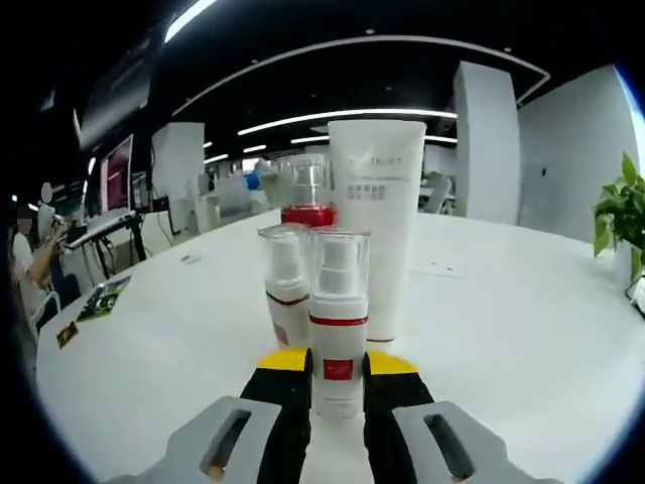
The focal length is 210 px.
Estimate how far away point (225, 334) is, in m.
0.200
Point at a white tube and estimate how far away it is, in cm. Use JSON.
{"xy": [377, 153], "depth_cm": 10.9}
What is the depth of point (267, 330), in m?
0.213
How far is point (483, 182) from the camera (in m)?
1.956
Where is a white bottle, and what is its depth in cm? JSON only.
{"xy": [339, 252], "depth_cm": 9.0}
